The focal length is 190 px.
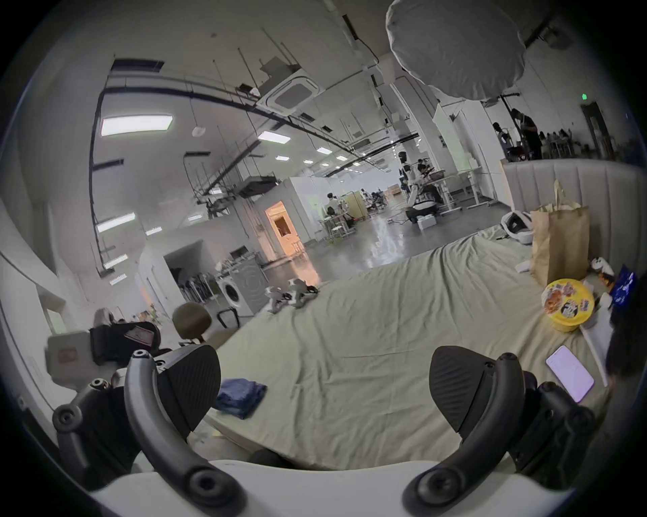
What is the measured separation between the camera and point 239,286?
2.686m

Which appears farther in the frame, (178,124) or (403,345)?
(178,124)

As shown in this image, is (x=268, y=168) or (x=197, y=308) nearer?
(x=197, y=308)

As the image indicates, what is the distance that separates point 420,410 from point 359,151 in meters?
7.999

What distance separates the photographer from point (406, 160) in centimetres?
353.9

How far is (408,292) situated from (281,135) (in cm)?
510.8

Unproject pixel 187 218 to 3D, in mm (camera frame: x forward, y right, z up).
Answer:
(6057, -5225, 1533)

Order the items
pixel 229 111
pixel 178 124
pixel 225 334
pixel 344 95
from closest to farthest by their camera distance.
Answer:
pixel 225 334
pixel 178 124
pixel 229 111
pixel 344 95

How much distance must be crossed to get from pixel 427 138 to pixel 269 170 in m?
6.085

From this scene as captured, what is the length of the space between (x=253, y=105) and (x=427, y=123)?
4750mm

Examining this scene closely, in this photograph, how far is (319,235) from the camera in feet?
24.404

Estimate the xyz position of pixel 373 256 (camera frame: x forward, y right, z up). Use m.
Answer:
(3.212, 0.855, 0.039)

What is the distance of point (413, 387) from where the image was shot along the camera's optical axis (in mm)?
372

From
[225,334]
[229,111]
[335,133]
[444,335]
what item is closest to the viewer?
[444,335]

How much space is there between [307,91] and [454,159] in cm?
337.3

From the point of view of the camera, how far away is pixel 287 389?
0.541 m

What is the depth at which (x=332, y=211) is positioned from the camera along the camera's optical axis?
22.708 feet

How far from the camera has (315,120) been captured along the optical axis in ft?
21.719

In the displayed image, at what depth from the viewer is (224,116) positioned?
4211 millimetres

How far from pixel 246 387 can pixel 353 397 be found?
1.251 ft

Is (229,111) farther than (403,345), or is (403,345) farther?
(229,111)

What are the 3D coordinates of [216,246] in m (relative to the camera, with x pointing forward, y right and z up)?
(6.806, -4.234, 0.501)

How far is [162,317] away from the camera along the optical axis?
526.8cm
